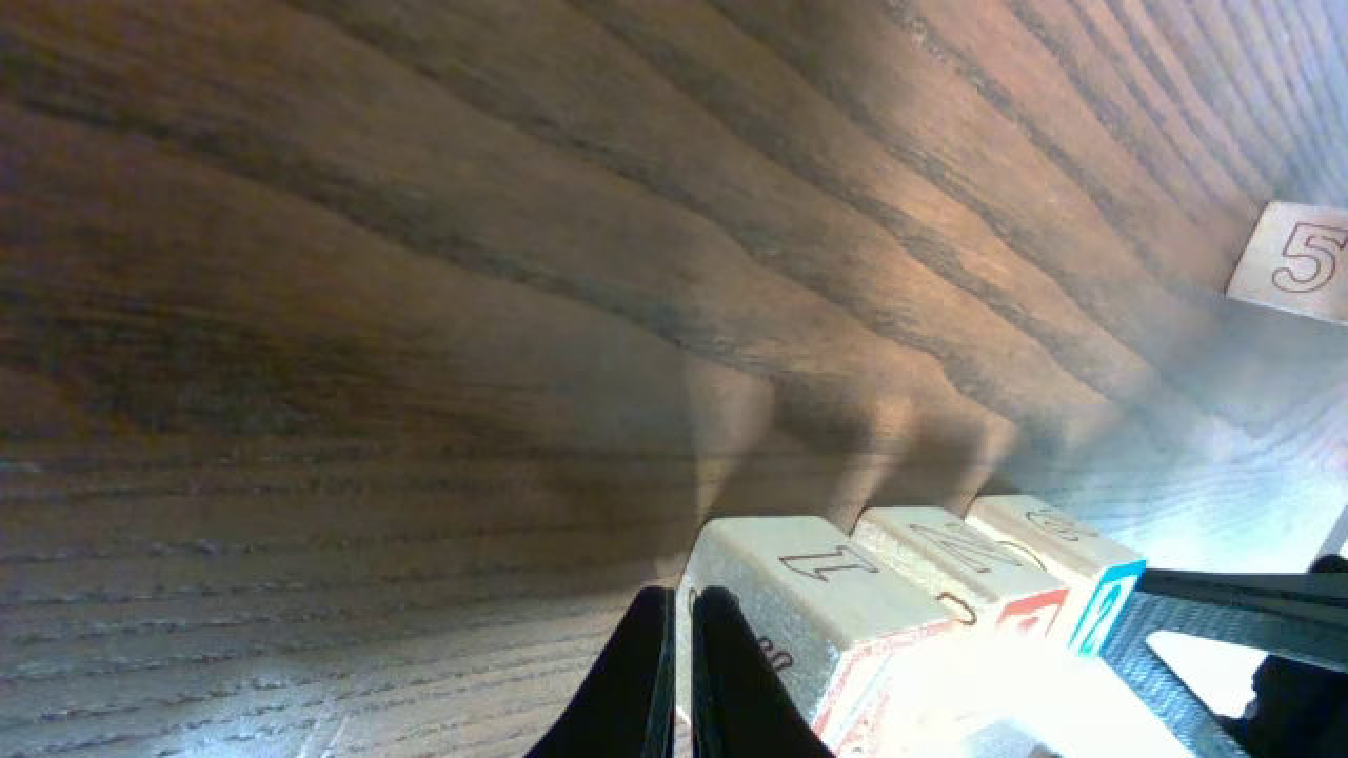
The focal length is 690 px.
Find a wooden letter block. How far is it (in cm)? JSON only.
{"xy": [995, 588], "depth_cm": 11.7}
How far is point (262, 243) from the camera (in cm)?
5.9
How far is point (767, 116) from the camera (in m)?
0.085
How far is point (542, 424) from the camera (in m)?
0.083
